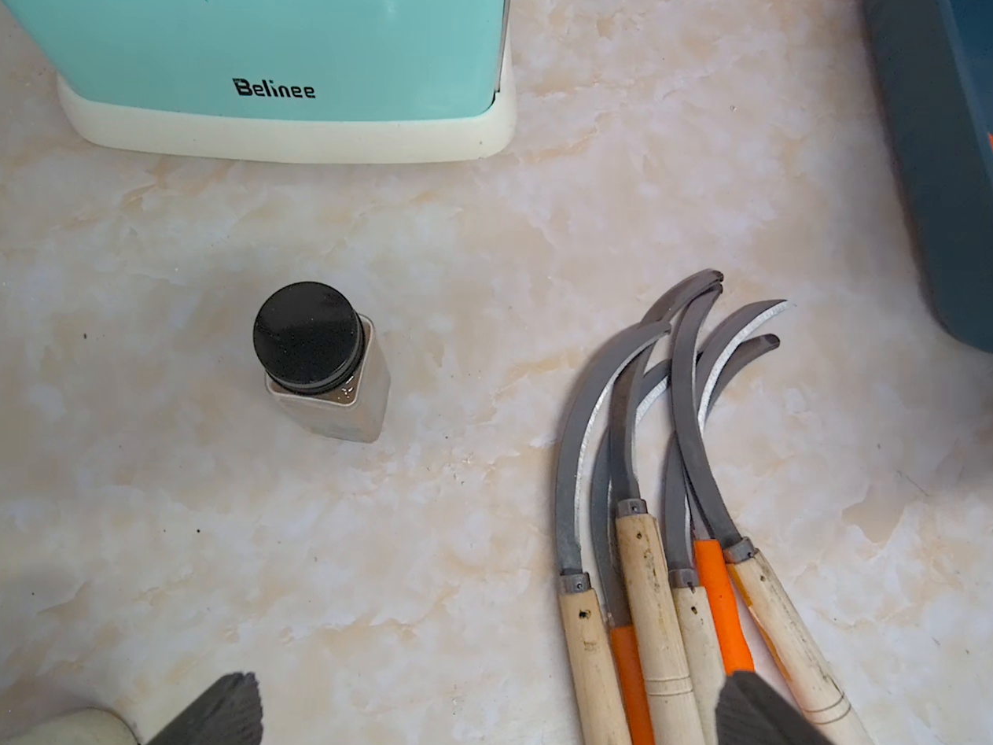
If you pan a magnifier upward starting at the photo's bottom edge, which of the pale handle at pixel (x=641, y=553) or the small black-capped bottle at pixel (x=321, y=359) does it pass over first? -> the pale handle
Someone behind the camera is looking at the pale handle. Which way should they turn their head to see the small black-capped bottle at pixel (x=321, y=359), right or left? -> left
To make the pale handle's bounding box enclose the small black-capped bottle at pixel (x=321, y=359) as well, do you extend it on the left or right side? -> left
